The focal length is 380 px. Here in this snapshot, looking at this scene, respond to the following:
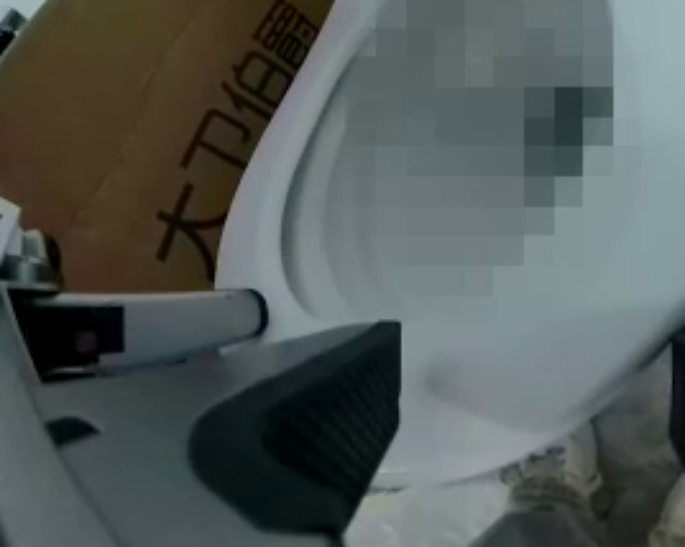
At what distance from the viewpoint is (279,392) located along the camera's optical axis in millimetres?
74

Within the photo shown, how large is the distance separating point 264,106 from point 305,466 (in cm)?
44.1

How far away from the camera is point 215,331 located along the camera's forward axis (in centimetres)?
19.2

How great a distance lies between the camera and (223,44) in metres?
0.41

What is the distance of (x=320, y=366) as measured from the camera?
0.08 m

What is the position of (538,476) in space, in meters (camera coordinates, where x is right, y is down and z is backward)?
(0.196, 0.250, -0.417)

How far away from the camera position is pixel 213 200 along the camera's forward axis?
427mm

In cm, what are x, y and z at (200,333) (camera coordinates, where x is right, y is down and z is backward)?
(-6.1, 2.7, -18.7)

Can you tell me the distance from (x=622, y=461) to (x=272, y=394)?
0.51m

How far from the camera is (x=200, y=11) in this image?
0.39m

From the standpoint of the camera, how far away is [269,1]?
1.429 feet

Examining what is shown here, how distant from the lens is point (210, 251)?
428mm

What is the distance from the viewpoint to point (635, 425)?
39.3 cm

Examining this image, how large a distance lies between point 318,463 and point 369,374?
0.02 metres

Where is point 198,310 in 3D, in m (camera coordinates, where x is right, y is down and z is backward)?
(-0.063, 0.017, -0.187)
